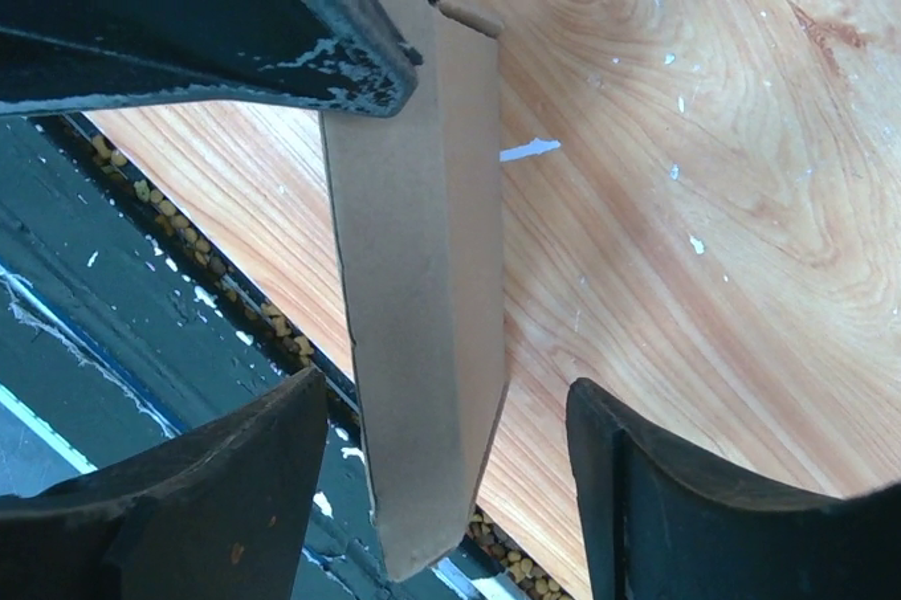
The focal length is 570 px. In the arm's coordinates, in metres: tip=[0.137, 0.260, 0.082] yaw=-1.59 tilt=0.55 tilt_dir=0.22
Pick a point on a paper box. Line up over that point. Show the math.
Paper box: pixel (422, 303)
Going straight down, the gripper lands at: (444, 383)
Offset right in the image ~ -0.001 m
Offset up in the image ~ 0.028 m
Image right, in the arm's axes = (cos(yaw), sin(yaw)) = (cos(-1.59), sin(-1.59)) = (-0.019, -1.000)
Image up, in the arm's axes = (-sin(yaw), cos(yaw)) = (1.000, -0.019)
Move = offset right * image right + offset up * image up = -0.001 * (-0.019, -1.000) + 0.028 * (1.000, -0.019) = (0.028, 0.000) m
Goal = tip + move = (0.137, 0.260) + (0.028, 0.000) = (0.165, 0.260) m
Distance to move = sqrt(0.028**2 + 0.000**2) = 0.028 m
Already lined up (within 0.02 m)? 0.028 >= 0.02, so no
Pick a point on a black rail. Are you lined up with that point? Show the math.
Black rail: pixel (70, 331)
Going straight down, the gripper lands at: (444, 383)
Offset right in the image ~ -0.183 m
Offset up in the image ~ -0.023 m, after correcting for the viewing angle (in raw pixels, the point is above the landing spot)
Image right, in the arm's axes = (cos(yaw), sin(yaw)) = (cos(-1.59), sin(-1.59)) = (-0.019, -1.000)
Image up, in the arm's axes = (-sin(yaw), cos(yaw)) = (1.000, -0.019)
Move = offset right * image right + offset up * image up = -0.183 * (-0.019, -1.000) + (-0.023) * (1.000, -0.019) = (-0.020, 0.183) m
Goal = tip + move = (0.137, 0.260) + (-0.020, 0.183) = (0.117, 0.443) m
Distance to move = sqrt((-0.020)**2 + 0.183**2) = 0.184 m
Lined up (within 0.02 m)? 0.184 >= 0.02, so no
